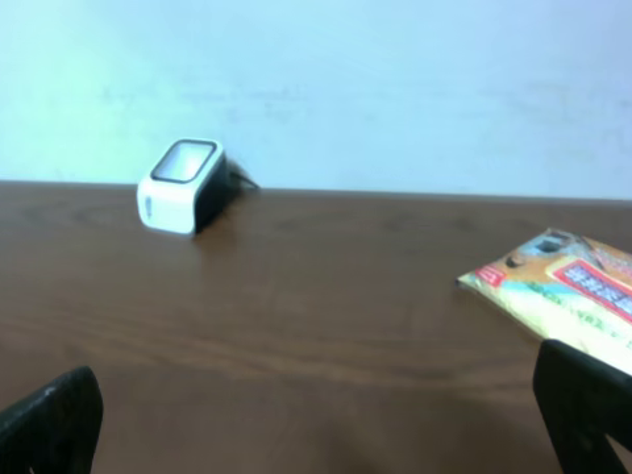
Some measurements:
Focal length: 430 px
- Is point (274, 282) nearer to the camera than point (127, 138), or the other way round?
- point (274, 282)
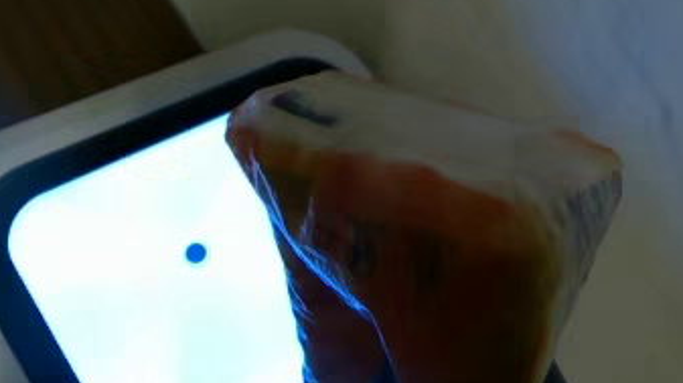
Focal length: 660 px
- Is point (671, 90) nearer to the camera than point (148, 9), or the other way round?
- point (671, 90)
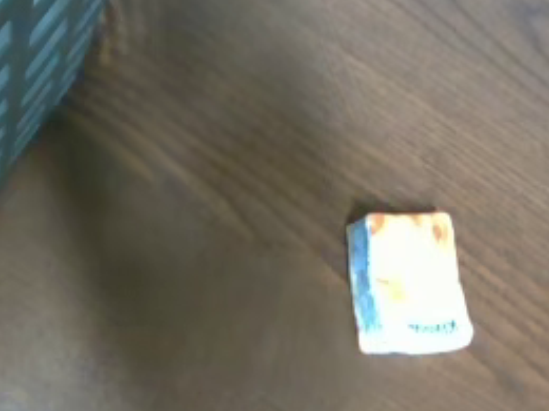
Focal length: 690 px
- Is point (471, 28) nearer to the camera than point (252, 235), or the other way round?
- point (252, 235)
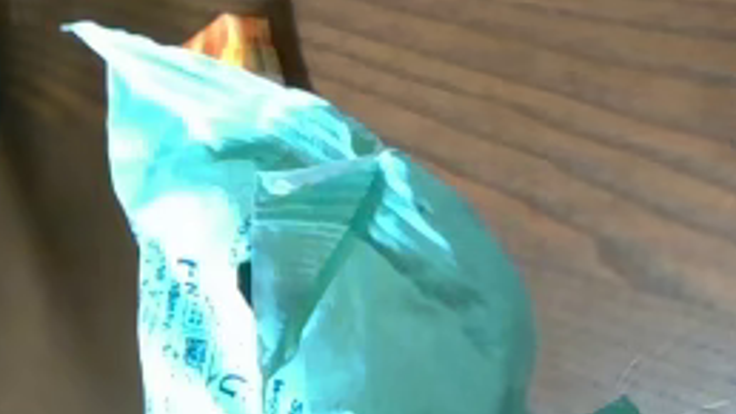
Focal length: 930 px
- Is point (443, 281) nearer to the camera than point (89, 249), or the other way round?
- point (443, 281)
